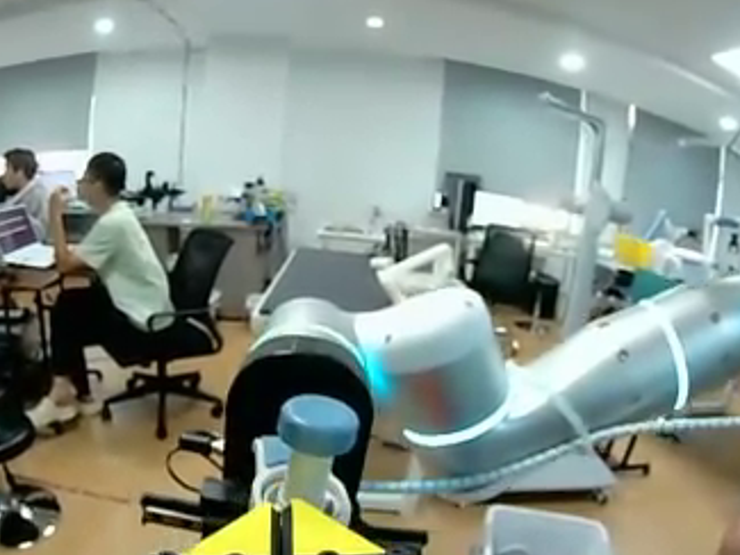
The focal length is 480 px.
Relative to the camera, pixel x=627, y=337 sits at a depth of 0.36 m.
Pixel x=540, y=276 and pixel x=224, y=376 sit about 3.31 m from each other.
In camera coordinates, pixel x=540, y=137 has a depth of 5.05 m.
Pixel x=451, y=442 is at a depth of 0.36 m.
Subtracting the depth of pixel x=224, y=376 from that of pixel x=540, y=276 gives 2.06 m.
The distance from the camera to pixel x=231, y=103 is 4.44 m.
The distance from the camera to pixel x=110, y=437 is 1.81 m.
